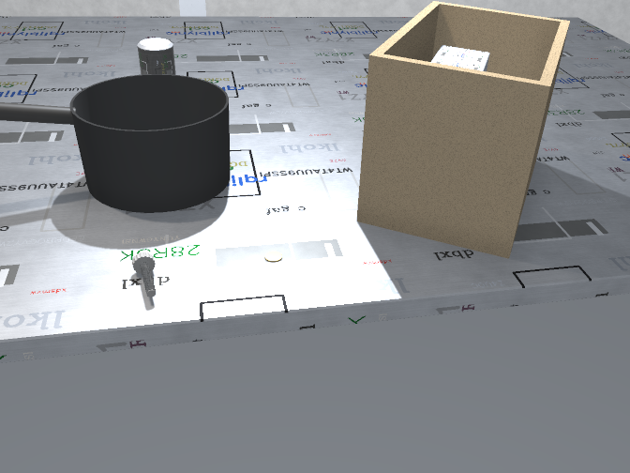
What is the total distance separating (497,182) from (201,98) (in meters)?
0.45

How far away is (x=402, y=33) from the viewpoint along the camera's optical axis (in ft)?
2.59

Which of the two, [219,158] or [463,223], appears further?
[219,158]

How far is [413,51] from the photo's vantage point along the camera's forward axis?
33.43 inches

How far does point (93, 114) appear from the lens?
2.941ft

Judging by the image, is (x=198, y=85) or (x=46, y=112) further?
(x=198, y=85)

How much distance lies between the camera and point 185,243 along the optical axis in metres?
0.78

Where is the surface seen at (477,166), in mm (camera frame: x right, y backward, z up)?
(188, -724, 81)

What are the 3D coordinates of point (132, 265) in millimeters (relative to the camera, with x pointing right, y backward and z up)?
(-201, -715, -32)

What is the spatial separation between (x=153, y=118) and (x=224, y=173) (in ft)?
0.56

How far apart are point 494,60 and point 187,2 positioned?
2.00m

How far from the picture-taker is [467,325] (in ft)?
6.33

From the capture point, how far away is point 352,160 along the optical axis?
97.9 centimetres

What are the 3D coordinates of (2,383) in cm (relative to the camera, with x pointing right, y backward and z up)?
(-81.0, -169.9, -38.1)

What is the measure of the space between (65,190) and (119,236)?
144mm

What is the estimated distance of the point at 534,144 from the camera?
684mm

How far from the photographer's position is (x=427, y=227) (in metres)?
0.79

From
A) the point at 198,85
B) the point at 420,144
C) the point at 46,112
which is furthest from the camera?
the point at 198,85

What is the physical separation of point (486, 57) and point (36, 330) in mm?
657

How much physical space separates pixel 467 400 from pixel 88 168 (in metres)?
1.21

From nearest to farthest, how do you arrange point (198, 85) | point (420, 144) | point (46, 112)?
1. point (420, 144)
2. point (46, 112)
3. point (198, 85)

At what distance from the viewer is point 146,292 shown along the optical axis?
2.215 feet

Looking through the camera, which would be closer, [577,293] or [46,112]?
[577,293]
